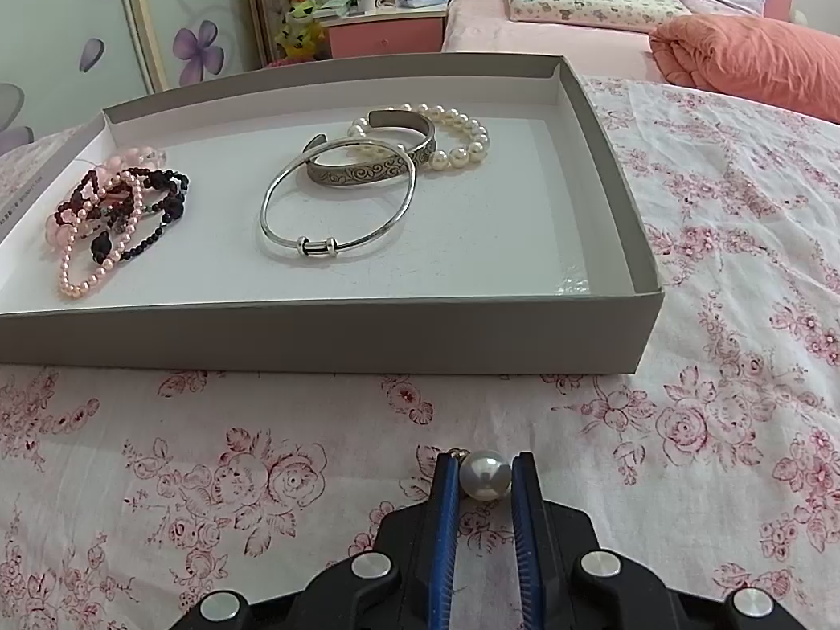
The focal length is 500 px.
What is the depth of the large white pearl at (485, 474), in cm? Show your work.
Physical size ≈ 1.2 cm
Edge pixels: (485, 451), (485, 501)
Apparent size = 501 − 451 = 50 px
Distance = focal length × physical size ÷ apparent size = 500 × 1.2 ÷ 50 = 12.0 cm
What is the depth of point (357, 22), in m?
1.501
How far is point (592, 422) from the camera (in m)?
0.140
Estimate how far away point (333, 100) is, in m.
0.263
